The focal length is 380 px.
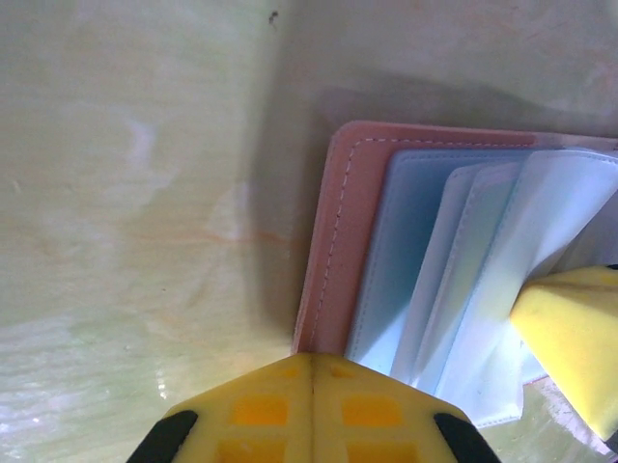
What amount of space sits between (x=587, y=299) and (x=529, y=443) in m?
0.163

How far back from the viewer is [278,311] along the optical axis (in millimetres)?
86

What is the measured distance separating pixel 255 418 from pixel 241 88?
58mm

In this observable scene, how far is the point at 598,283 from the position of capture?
11.8cm

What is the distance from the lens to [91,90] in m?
0.053

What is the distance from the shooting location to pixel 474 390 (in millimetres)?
133

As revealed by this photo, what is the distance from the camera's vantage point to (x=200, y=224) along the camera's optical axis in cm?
6.9

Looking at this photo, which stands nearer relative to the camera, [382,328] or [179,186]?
[179,186]

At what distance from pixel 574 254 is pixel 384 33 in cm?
12.0

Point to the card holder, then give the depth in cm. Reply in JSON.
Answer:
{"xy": [338, 241], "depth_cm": 8.2}

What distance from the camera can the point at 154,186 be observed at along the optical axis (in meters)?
0.062

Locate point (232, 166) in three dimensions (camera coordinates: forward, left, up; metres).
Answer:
(0.067, 0.014, 0.011)

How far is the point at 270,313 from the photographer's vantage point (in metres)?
0.085

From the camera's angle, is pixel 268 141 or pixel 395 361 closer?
pixel 268 141

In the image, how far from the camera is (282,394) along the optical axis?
7.1 centimetres

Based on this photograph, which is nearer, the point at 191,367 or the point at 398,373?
the point at 191,367

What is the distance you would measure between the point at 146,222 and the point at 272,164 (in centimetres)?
2.4

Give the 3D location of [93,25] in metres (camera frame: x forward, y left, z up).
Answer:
(0.050, 0.029, 0.027)

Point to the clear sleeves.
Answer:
(483,289)
